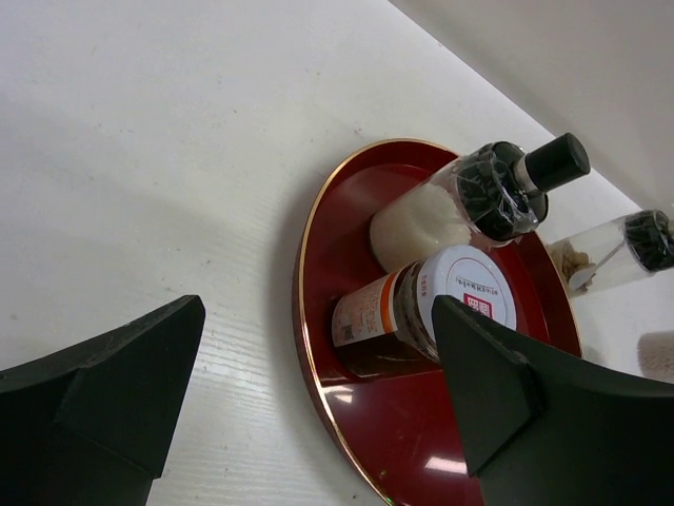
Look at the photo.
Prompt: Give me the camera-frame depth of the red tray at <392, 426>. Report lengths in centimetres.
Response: 26.7

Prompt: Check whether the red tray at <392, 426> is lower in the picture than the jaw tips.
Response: Yes

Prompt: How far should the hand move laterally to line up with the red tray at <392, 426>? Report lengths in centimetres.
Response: right: 4.6

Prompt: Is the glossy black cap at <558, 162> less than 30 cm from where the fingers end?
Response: Yes

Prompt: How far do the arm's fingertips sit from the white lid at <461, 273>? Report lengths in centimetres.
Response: 9.0

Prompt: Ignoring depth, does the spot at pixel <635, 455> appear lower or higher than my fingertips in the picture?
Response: Lower

